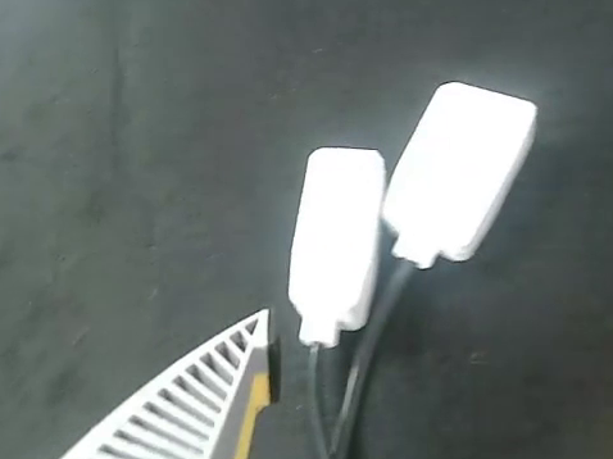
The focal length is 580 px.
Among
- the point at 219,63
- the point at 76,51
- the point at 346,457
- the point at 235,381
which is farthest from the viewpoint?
the point at 76,51

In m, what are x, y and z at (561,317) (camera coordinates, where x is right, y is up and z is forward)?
(0.073, -0.025, 0.168)

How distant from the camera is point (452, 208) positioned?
17.1 cm

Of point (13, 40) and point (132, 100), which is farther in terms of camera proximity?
point (13, 40)

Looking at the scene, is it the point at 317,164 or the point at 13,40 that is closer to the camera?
the point at 317,164

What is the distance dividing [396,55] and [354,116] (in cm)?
3.0

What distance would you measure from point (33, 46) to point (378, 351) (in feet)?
0.742

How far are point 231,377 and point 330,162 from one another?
0.293 ft

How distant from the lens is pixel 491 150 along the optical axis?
17.3 centimetres

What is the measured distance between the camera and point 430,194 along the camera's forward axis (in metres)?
0.174

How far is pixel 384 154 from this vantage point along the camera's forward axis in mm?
207

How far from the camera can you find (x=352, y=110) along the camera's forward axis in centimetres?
21.9

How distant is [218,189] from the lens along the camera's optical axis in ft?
0.718

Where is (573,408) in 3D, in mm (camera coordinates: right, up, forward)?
(71, -48, 158)

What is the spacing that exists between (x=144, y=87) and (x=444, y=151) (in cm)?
14.0

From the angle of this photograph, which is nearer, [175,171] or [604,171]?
[604,171]

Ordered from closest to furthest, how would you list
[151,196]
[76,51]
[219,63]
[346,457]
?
[346,457]
[151,196]
[219,63]
[76,51]

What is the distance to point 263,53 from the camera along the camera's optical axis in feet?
0.798

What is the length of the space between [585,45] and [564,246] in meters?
0.078

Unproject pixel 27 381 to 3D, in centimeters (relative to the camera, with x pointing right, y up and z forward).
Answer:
(-9.7, -5.3, 20.5)

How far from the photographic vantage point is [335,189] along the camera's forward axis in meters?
0.174

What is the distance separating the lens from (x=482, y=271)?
0.180 m

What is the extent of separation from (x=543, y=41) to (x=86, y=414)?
0.668 feet
